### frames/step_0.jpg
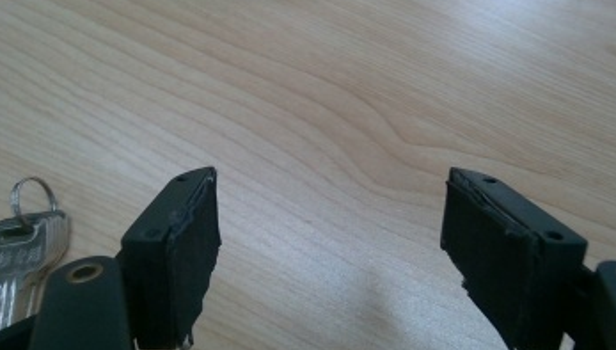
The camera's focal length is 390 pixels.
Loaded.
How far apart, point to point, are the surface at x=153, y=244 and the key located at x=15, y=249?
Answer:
3.7 inches
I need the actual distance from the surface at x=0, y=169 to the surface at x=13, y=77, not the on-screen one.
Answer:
1.9 inches
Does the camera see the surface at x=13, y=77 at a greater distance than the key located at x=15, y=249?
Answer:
yes
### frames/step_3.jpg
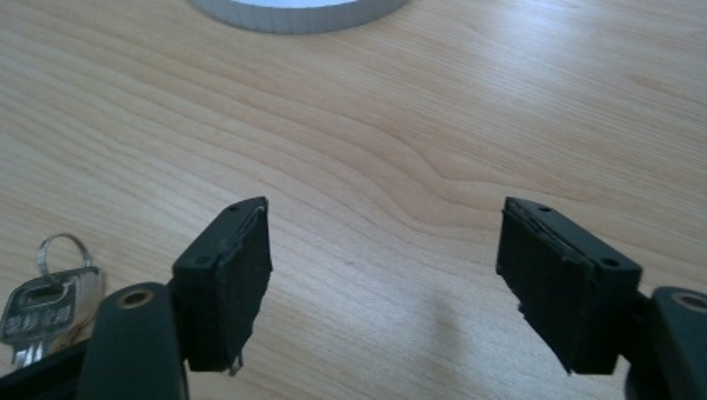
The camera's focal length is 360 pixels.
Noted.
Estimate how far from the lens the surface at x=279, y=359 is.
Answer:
4.7 inches
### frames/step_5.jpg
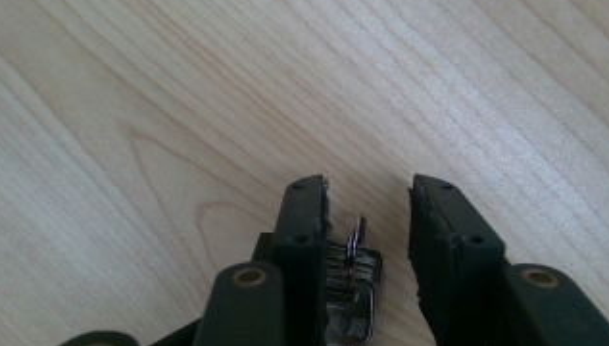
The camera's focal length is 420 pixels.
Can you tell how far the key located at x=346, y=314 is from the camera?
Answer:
3.5 inches
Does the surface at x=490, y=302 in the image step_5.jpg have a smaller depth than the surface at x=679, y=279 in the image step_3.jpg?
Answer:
yes
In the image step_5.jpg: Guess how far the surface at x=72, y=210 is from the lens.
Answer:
4.9 inches
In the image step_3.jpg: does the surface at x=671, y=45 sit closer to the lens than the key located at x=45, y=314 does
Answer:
no
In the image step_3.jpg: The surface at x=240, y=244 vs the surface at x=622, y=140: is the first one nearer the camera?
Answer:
yes
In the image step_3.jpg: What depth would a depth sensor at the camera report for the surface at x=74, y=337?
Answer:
4.6 inches
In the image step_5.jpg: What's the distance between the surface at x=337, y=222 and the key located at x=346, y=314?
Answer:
1.2 inches
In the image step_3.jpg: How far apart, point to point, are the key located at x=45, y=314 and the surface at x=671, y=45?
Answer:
12.6 inches
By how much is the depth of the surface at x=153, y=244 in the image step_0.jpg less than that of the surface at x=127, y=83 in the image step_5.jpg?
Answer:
2.2 inches
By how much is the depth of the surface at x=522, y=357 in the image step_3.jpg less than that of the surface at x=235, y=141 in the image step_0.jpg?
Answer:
1.6 inches
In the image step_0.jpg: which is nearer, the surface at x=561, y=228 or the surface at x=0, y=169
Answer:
the surface at x=561, y=228
